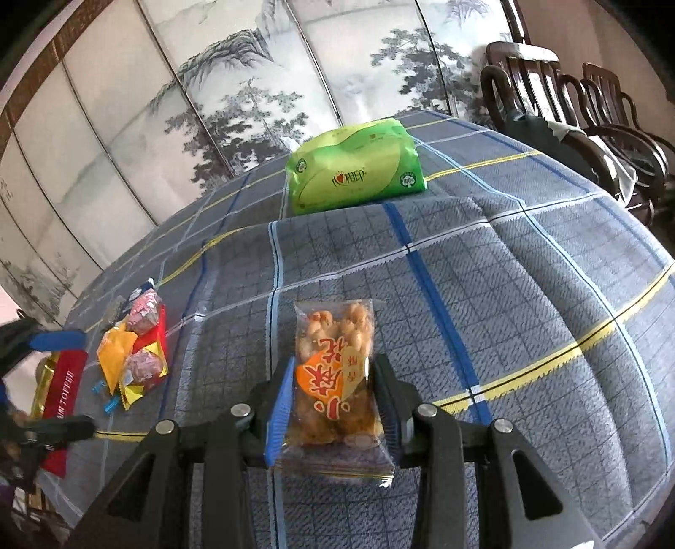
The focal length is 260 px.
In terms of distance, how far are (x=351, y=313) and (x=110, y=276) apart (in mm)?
735

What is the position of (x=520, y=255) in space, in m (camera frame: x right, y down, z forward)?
(0.124, -0.024, 0.137)

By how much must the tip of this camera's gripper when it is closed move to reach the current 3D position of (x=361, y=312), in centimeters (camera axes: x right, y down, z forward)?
(1.3, -2.6, 0.1)

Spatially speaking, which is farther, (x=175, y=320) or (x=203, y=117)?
(x=203, y=117)

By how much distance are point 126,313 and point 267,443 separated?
0.325 metres

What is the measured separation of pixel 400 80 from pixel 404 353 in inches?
44.89

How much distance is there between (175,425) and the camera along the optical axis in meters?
0.064

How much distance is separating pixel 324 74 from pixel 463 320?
1.076 meters

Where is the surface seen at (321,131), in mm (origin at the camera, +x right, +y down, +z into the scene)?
(-47, -663, 924)

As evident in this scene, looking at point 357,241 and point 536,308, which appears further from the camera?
point 357,241

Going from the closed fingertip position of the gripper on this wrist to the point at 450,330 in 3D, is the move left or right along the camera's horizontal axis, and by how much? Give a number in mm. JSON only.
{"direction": "right", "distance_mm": 62}

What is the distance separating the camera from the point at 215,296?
0.741ft

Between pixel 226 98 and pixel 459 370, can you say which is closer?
pixel 459 370

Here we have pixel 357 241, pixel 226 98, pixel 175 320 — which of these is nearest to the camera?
pixel 357 241

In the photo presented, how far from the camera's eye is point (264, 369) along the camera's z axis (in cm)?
15.2

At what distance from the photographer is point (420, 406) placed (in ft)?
0.265

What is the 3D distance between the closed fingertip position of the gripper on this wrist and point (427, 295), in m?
0.069

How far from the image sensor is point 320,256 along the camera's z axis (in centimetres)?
20.4

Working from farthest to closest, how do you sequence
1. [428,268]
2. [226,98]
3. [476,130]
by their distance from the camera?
1. [226,98]
2. [476,130]
3. [428,268]

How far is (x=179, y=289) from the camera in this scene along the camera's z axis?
0.879 feet

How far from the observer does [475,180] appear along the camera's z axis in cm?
21.1

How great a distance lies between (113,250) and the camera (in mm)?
1034

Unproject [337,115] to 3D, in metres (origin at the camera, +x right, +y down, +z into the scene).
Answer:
(0.020, -0.728, 0.888)

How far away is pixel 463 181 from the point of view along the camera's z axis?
21.6 cm

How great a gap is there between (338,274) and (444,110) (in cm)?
115.8

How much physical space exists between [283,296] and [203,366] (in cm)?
8.1

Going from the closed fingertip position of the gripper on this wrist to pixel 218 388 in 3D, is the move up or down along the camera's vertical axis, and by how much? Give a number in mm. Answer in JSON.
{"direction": "down", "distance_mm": 28}
